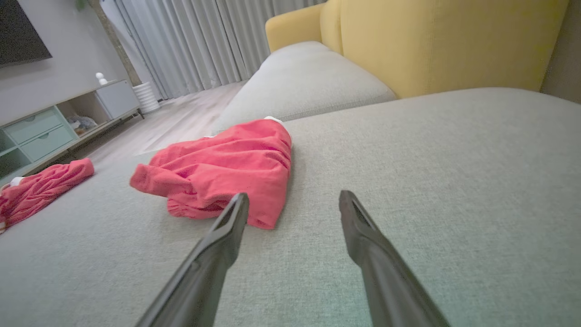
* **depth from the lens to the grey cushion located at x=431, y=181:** 214 mm
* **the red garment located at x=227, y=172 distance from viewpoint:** 210 mm
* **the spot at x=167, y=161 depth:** 262 mm
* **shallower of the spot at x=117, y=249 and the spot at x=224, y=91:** the spot at x=117, y=249
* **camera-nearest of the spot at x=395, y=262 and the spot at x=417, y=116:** the spot at x=395, y=262
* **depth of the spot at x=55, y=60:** 2153 mm
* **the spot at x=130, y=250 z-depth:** 229 mm
